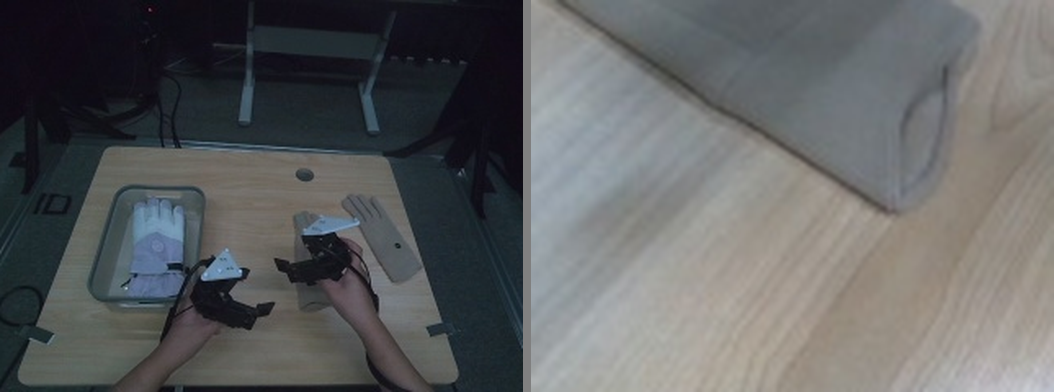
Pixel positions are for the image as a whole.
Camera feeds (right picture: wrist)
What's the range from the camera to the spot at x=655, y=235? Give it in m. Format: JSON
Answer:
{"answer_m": 0.211}
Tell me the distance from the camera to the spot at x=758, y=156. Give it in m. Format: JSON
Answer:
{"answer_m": 0.233}
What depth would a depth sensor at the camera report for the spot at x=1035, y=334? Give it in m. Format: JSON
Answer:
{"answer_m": 0.220}
